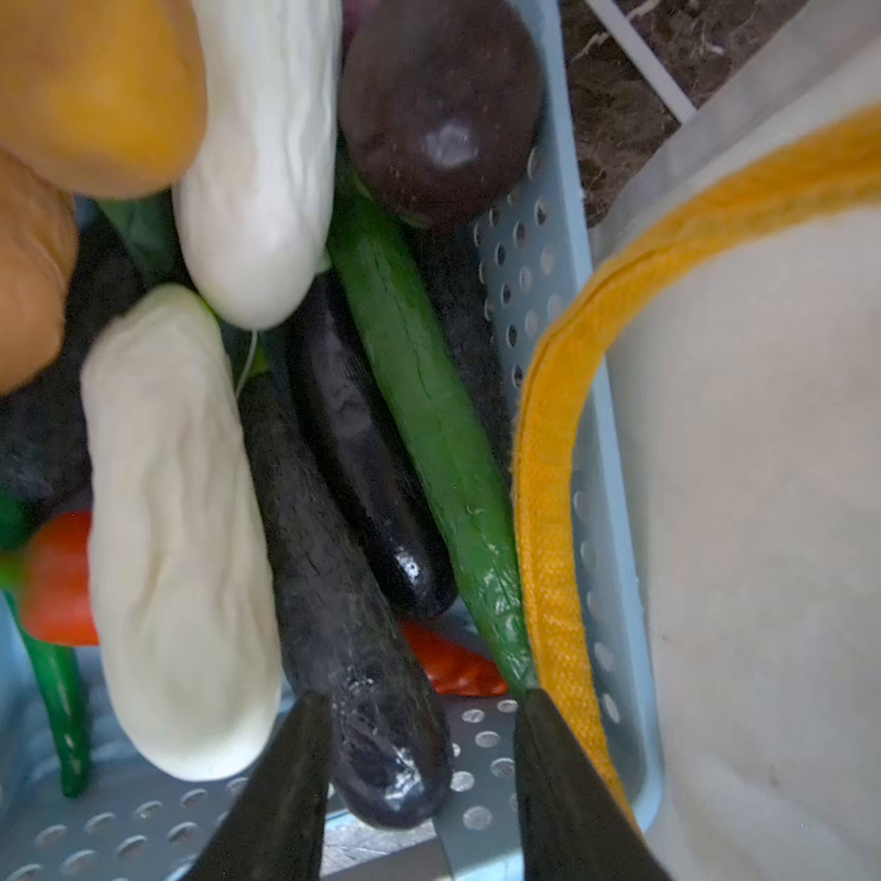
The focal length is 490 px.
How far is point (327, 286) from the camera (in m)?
0.172
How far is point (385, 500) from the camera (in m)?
0.167
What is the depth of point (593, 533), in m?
0.145
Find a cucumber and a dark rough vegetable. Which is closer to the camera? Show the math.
Cucumber: pixel (429, 401), depth ≈ 16.1 cm
Dark rough vegetable: pixel (443, 81), depth ≈ 12.9 cm
Compare the depths: 12.9 < 16.1
Closer to the camera: dark rough vegetable
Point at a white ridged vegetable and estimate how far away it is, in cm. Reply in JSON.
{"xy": [179, 564], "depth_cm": 12.1}
